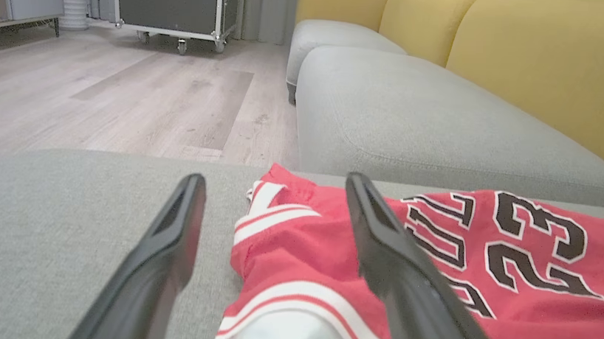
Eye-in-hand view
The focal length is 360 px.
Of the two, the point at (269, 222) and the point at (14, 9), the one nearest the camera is the point at (269, 222).
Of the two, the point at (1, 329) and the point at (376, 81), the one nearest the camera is the point at (1, 329).
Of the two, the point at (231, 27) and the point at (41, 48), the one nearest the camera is the point at (41, 48).
